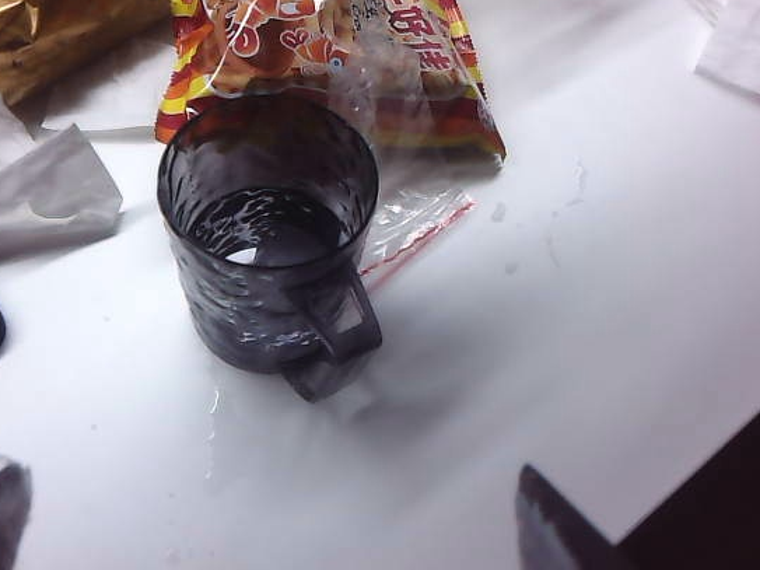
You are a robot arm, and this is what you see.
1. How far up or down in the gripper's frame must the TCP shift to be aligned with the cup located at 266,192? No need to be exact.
4 centimeters down
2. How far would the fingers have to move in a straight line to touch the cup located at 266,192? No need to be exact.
19 centimeters
